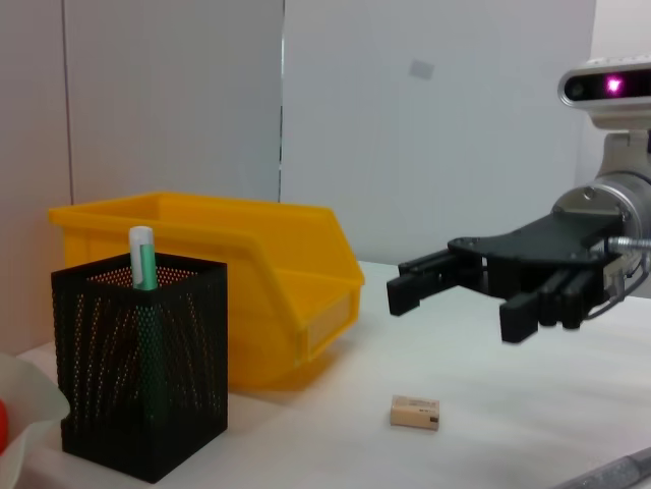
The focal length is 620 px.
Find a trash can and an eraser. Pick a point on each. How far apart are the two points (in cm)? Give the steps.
Trash can: pixel (276, 286), depth ≈ 42.2 cm
Eraser: pixel (416, 413), depth ≈ 40.9 cm
Difference across the image ≈ 12.4 cm
Depth difference = 42.2 - 40.9 = 1.3 cm
Total distance = √(difference across the image² + depth difference²) = √(12.4² + 1.3²) = 12.5 cm
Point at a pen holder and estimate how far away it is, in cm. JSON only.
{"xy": [143, 378], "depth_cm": 33.3}
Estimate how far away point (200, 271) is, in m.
0.388
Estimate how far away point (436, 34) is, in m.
0.808
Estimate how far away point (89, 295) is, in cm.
33.6
